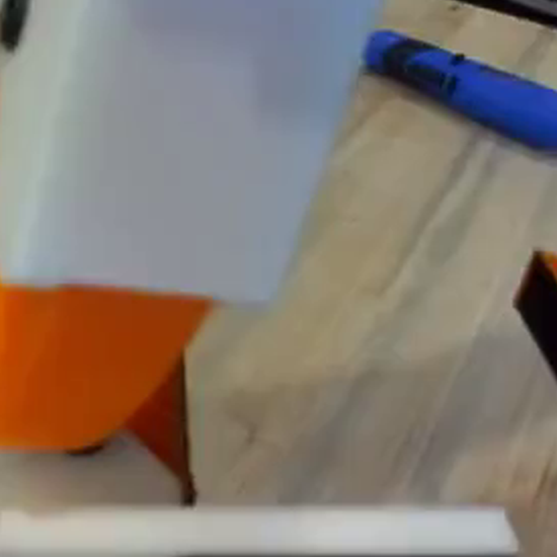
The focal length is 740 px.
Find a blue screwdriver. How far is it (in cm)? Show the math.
Position in the image: (507, 102)
Endpoints: (478, 120), (497, 69)
Size in pixels = √((497 - 478)² + (120 - 69)²) = 54 px
Actual size ≈ 4.3 cm
Depth = focal length · actual size / size in pixels = 740 · 4.3 / 54 = 58.9 cm
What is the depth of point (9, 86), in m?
0.094
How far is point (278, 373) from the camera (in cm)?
38.5
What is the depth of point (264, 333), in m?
0.407
